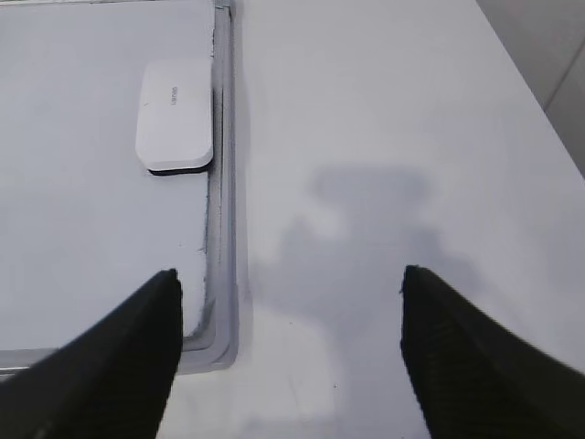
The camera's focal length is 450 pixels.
1. Which vertical edge of the picture, left or right, is nearest to the eraser?
(A) left (B) right
A
2. If the eraser slid sideways at a constant speed, which way, left or right, would get it out of the photo later?
(A) left (B) right
B
